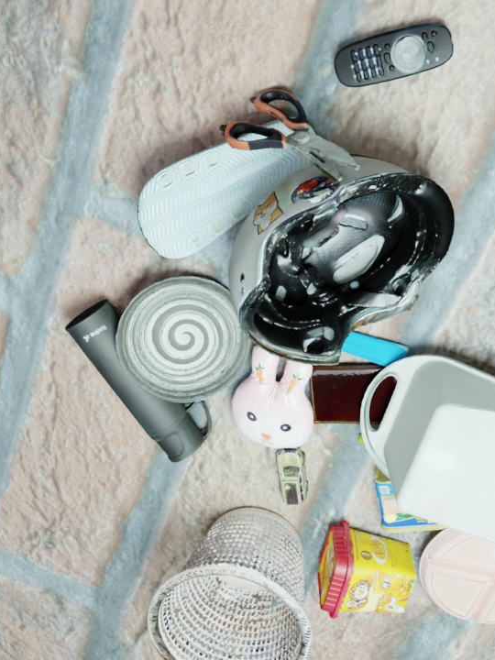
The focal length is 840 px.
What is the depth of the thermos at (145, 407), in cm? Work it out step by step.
Edge pixels: (82, 312), (199, 447)
Actual size across the line of sight: about 24.9 cm
Size in the image = sqrt((199 - 82)^2 + (447 - 312)^2) = 179 px
Depth = focal length * actual size / size in the image = 840 * 24.9 / 179 = 116.8 cm
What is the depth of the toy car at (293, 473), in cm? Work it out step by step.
Edge pixels: (289, 448), (295, 504)
Actual size across the line of sight: about 8.3 cm
Size in the image = sqrt((295 - 289)^2 + (504 - 448)^2) = 56 px
Depth = focal length * actual size / size in the image = 840 * 8.3 / 56 = 124.5 cm
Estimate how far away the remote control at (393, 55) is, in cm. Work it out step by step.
Edge pixels: (335, 70), (451, 40)
Actual size across the line of sight: about 13.7 cm
Size in the image = sqrt((451 - 335)^2 + (70 - 40)^2) = 120 px
Depth = focal length * actual size / size in the image = 840 * 13.7 / 120 = 95.9 cm
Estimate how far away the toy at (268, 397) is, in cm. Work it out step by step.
Edge pixels: (271, 352), (271, 448)
Actual size across the line of sight: about 13.1 cm
Size in the image = 448 - 352 = 96 px
Depth = focal length * actual size / size in the image = 840 * 13.1 / 96 = 114.6 cm
